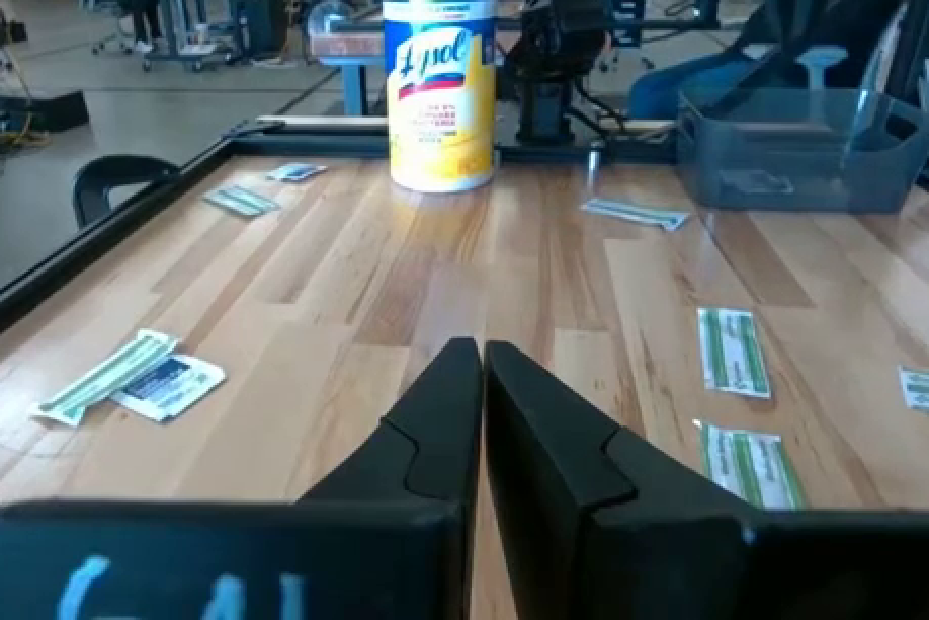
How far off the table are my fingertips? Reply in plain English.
The drop is 16.6 cm.
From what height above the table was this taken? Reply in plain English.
The camera is at 23.3 cm.
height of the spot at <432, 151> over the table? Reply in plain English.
Its height is 4.3 cm.
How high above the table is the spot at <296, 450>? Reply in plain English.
Its height is 0.0 cm.
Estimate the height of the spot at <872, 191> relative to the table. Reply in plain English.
Its height is 2.1 cm.
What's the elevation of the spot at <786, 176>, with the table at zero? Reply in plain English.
It's 3.4 cm up.
